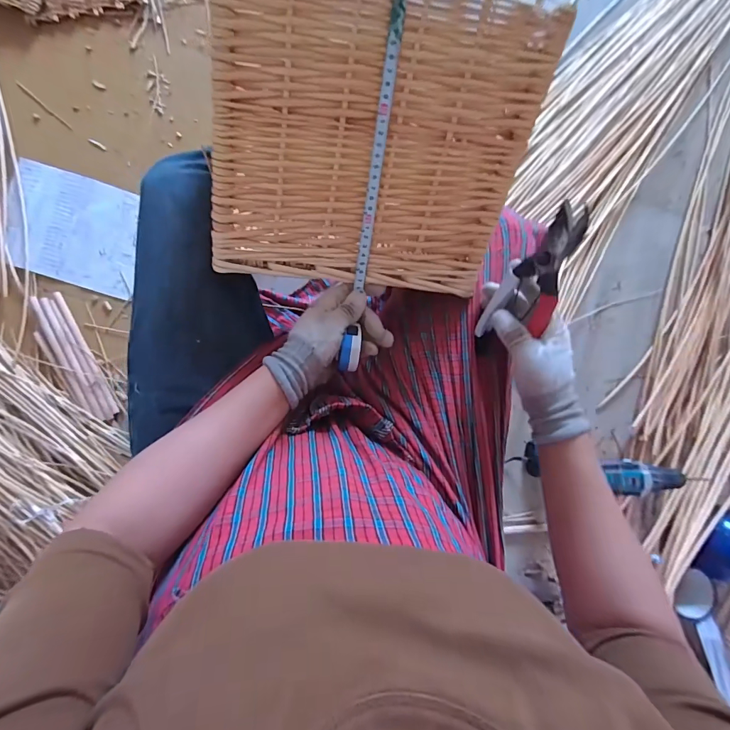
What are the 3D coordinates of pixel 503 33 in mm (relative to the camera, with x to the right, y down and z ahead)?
(120, -293, 345)

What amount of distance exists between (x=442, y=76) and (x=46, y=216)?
82.5 cm

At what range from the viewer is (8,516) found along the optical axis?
68.2cm

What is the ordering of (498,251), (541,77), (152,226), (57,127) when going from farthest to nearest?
(57,127), (498,251), (152,226), (541,77)

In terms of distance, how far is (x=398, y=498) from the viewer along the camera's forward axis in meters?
0.36

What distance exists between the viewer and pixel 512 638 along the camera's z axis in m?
0.23

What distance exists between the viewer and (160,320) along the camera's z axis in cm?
41.0

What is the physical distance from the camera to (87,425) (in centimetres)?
74.1

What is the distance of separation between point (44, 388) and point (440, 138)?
2.700 ft

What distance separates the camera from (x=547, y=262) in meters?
0.40

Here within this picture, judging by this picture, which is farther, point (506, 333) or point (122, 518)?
point (506, 333)

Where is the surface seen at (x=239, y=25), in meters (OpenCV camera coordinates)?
(-0.109, -0.293, 0.323)

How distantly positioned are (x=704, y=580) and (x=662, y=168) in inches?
33.54

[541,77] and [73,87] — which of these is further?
[73,87]

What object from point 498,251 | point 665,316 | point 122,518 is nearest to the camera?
point 122,518

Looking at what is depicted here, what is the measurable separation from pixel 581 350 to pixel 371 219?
0.70 meters

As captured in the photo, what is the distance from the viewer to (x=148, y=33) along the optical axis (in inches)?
30.90

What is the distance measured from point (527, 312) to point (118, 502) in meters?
0.43

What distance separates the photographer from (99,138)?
77.5 cm

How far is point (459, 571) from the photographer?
249mm

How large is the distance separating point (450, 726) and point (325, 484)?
19.8 centimetres

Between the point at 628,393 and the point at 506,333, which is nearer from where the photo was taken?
the point at 506,333

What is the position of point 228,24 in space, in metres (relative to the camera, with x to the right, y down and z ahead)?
(-0.118, -0.293, 0.321)
